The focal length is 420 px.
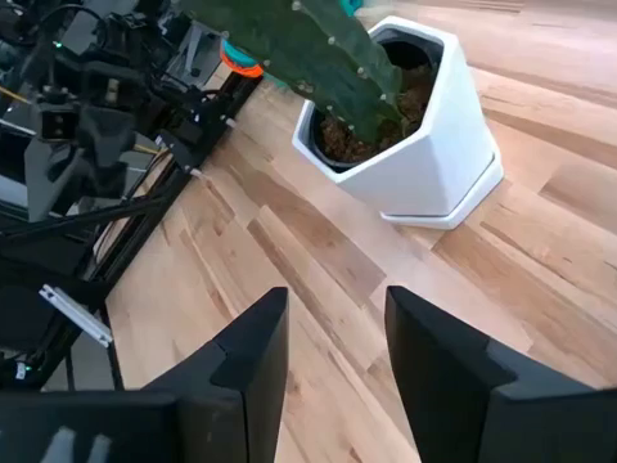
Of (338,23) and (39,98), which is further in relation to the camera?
(39,98)

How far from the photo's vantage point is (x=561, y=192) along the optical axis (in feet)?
1.114

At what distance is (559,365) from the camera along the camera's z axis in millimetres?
295

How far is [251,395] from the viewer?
60 millimetres

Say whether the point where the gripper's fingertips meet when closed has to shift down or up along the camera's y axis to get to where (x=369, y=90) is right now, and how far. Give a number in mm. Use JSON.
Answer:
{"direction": "up", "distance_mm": 116}

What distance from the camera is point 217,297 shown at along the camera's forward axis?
572mm

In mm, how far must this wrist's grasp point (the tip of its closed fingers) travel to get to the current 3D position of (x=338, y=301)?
335

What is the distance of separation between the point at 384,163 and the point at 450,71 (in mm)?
75

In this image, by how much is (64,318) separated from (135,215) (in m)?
0.285

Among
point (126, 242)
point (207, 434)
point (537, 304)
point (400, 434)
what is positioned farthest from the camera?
point (126, 242)

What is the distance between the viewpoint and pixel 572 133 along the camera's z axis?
352 mm

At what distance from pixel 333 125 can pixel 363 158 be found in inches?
2.07

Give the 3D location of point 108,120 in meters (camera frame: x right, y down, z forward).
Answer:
(-0.239, -0.133, 0.492)

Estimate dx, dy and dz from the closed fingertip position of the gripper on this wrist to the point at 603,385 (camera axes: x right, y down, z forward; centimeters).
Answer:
(18.5, 8.3, 16.6)

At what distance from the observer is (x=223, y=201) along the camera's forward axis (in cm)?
65.6

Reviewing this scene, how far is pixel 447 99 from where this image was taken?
0.927 feet

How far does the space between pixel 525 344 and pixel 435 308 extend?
0.268m

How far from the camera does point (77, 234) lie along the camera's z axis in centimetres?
70.0

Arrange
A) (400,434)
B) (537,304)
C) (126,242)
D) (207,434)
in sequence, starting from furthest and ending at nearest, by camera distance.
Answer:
(126,242), (400,434), (537,304), (207,434)

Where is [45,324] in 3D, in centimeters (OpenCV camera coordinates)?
(-56.6, 20.0, 88.1)

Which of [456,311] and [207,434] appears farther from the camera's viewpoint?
[456,311]

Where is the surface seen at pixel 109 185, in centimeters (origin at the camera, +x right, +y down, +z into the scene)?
(-25.7, -5.9, 53.4)

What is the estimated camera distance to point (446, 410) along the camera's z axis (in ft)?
0.237

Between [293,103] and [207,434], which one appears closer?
[207,434]

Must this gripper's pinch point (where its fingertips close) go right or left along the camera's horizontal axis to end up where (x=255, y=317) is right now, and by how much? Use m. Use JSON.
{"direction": "left", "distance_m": 0.020}

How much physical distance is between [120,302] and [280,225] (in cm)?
39.3

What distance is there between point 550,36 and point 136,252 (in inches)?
27.96
